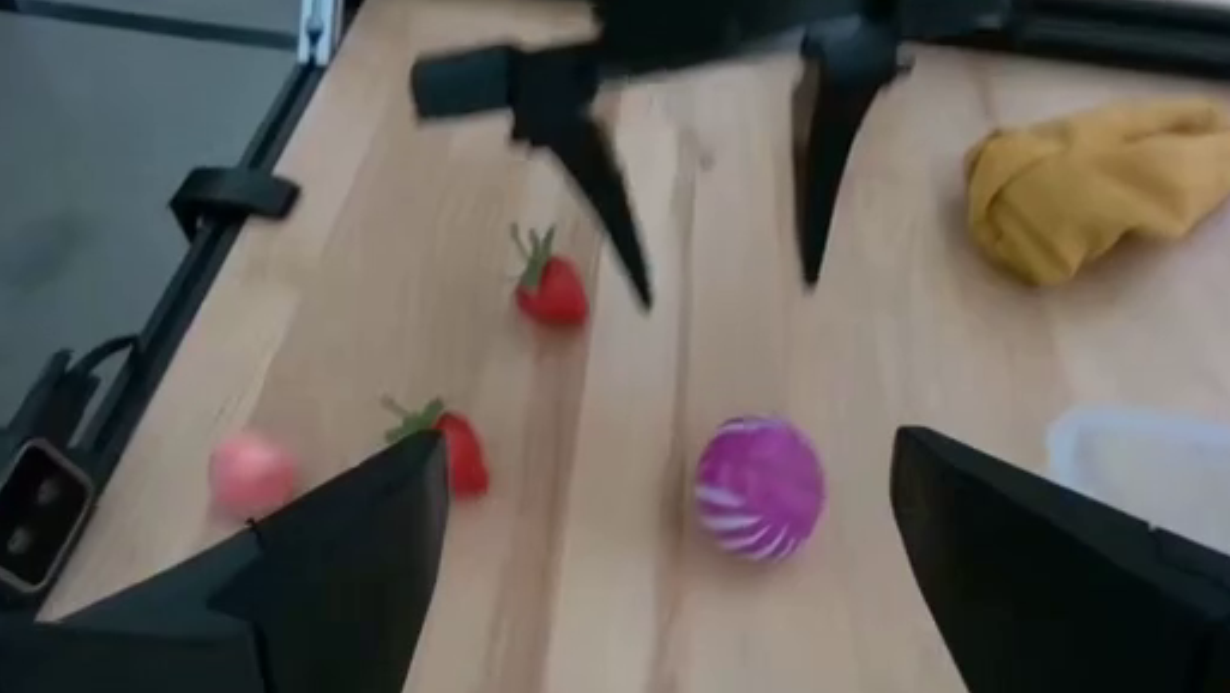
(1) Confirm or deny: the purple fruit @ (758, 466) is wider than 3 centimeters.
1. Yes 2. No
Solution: 1
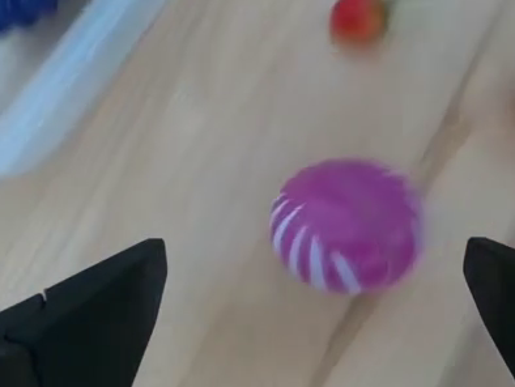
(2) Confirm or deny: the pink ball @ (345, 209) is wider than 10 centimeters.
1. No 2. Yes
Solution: 1
